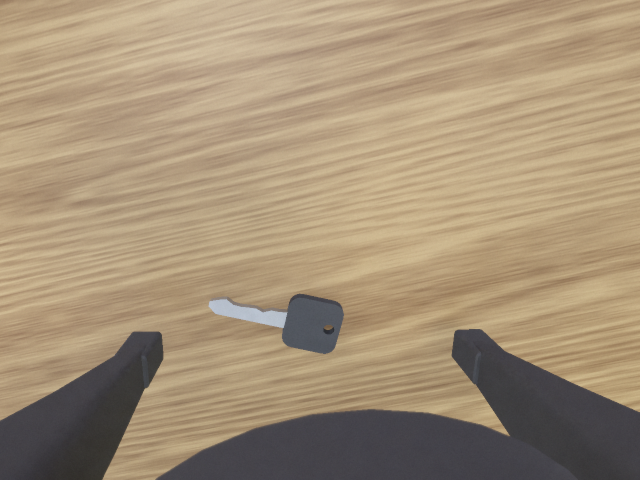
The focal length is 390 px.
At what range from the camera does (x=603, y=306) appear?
149mm

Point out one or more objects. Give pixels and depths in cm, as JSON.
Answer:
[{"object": "key", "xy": [293, 320], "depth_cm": 14.0}]

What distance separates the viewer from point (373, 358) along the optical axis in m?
0.150

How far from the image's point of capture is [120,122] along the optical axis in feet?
0.401

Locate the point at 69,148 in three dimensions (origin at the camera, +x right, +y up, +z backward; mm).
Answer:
(-84, 31, -123)

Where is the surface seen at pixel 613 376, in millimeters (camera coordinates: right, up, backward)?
(111, -52, -157)

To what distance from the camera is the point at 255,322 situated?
0.143 meters

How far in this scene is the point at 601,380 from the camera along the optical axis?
15.7 cm

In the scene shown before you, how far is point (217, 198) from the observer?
13.0 cm

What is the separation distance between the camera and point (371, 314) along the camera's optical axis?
0.145 metres

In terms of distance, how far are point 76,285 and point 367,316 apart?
108 millimetres

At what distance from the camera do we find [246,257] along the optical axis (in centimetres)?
13.6

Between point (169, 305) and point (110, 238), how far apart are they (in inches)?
1.25

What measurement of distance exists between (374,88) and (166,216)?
0.081 metres

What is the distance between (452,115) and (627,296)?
0.093 metres
